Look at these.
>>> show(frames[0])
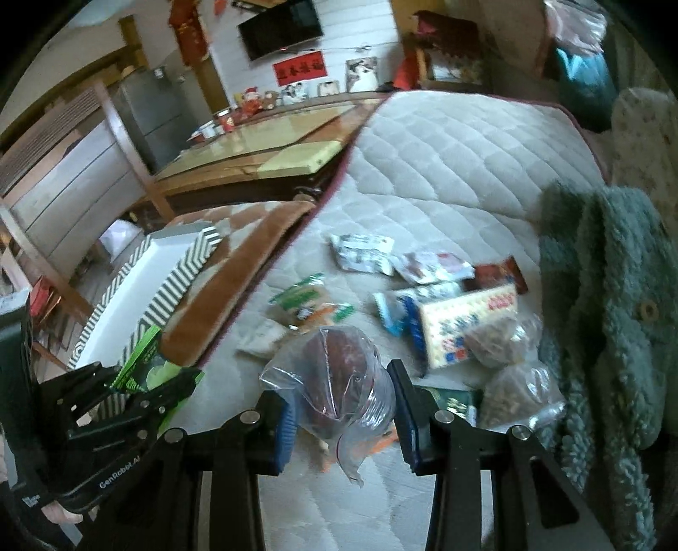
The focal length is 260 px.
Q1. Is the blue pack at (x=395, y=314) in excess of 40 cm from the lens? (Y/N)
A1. N

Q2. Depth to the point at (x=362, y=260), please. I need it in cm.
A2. Approx. 28.7 cm

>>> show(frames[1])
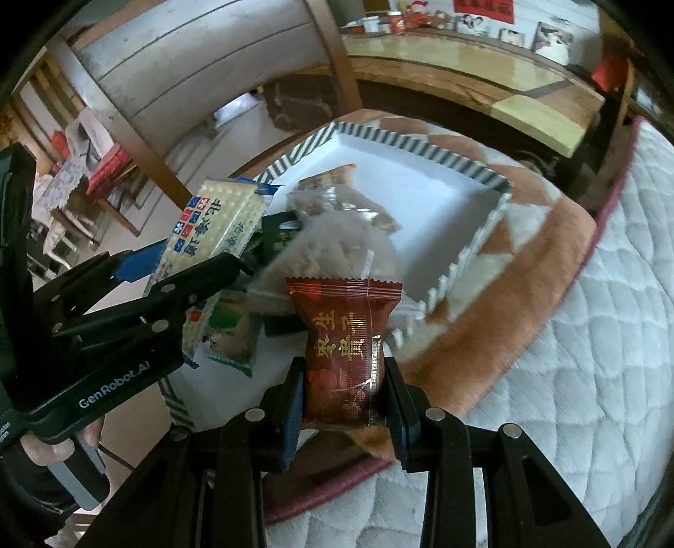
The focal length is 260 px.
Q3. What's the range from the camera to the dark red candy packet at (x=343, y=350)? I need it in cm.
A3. Approx. 10.3 cm

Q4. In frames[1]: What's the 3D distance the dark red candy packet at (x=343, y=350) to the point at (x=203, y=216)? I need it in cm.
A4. Approx. 12.1 cm

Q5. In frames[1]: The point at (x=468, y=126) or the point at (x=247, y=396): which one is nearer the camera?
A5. The point at (x=247, y=396)

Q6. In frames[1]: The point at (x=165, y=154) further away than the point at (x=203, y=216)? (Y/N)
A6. Y

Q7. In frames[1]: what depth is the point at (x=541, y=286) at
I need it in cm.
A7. Approx. 16.9 cm

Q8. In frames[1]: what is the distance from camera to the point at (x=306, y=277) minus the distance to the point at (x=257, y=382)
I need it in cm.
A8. Approx. -5.8 cm

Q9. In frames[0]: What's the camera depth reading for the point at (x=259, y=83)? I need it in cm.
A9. Approx. 163.1 cm

